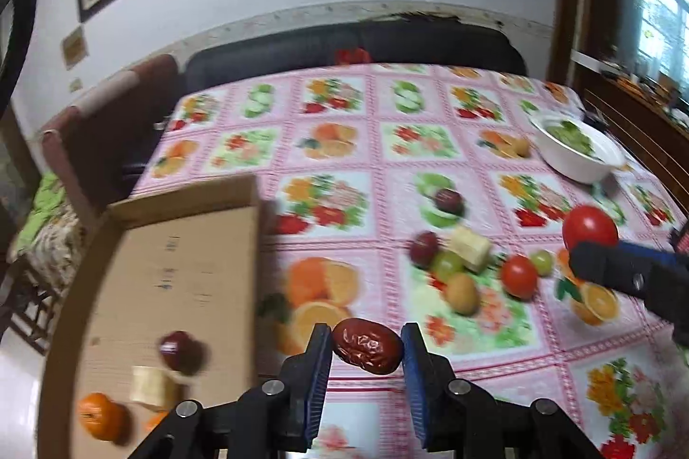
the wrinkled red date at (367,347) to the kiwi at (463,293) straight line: 11 centimetres.
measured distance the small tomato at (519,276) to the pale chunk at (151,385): 27 centimetres.
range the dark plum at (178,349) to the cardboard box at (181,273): 9 centimetres.
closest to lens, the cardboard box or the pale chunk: The pale chunk.
